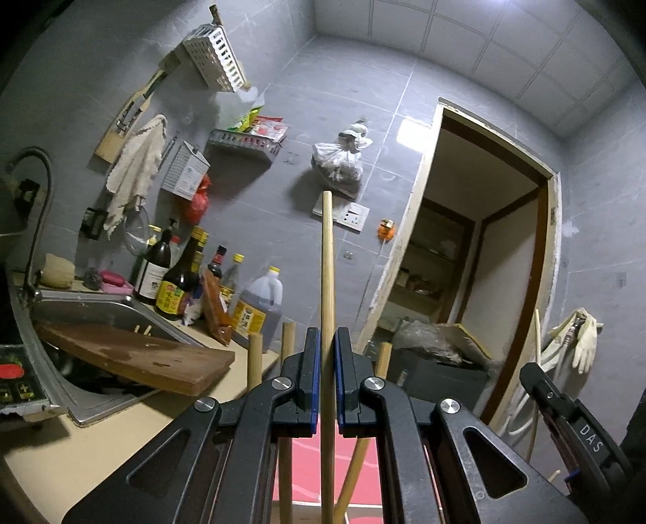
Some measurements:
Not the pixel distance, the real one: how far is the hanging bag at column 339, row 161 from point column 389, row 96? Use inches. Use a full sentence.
Going straight from the hanging bag at column 339, row 161 to point column 389, row 96 covers 19.3 inches.

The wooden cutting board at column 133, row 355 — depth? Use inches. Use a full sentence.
The wooden cutting board at column 133, row 355 is at a depth of 10.7 inches.

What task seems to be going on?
Gripping a wooden stick

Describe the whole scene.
This is a kitchen with grey tiled walls, a metal sink with a wooden board resting over it, and bottles standing on the counter. Baskets, a cloth and plastic bags hang on the walls, and a doorway on the right leads to another space. Black gripper jaws in the foreground are around a thin wooden stick.

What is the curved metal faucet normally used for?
Running water into the sink

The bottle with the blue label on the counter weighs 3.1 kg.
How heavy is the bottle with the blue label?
3.1 kg

